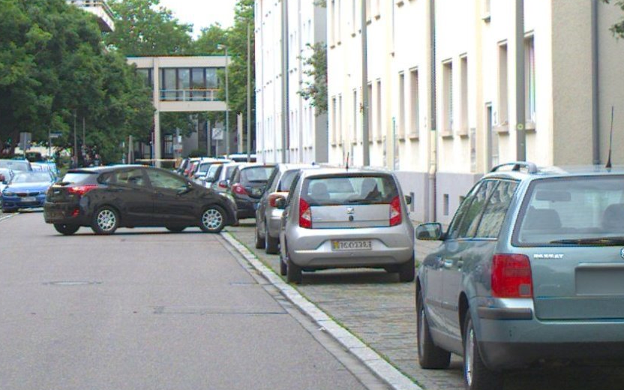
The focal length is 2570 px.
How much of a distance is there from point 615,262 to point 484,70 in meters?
34.3

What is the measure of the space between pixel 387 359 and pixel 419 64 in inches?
1576

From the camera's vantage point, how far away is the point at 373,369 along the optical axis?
1902cm

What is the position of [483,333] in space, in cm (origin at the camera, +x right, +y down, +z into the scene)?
(109, 87, 1644)

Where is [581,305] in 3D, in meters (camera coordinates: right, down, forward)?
(1.59, 0.65, 15.32)

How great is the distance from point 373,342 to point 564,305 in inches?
254

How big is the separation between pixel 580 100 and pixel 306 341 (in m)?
17.3

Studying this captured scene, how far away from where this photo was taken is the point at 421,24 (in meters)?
59.1

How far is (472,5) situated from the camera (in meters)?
51.1

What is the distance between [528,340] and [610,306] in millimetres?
524

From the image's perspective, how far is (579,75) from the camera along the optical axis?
3855 centimetres

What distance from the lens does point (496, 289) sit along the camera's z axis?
1560 cm

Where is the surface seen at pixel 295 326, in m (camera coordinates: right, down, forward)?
(-0.15, 1.23, 24.15)

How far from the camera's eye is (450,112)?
53501 mm

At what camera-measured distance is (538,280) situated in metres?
15.3

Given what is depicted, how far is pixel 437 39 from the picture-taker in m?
55.3

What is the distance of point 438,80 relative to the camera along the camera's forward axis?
186ft
